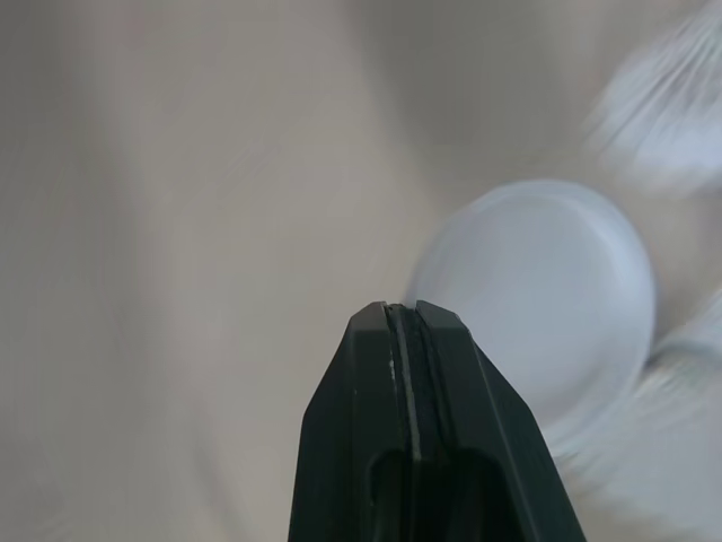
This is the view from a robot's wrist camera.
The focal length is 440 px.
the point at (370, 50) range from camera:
161 mm
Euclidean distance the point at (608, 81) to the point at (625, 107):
12 mm
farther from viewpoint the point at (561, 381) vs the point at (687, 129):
The point at (687, 129)
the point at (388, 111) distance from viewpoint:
161 mm
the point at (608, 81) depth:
176 mm
